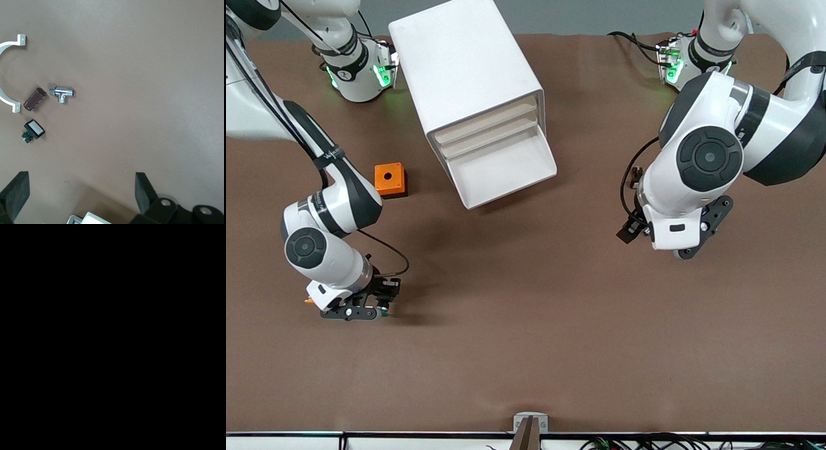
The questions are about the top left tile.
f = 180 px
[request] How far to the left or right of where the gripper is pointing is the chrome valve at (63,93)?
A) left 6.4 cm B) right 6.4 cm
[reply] A
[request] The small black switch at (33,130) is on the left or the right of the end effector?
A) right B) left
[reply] B
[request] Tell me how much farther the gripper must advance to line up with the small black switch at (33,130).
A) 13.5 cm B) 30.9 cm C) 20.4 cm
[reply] B
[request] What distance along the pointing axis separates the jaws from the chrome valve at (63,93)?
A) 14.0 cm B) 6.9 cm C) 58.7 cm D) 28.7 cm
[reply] D
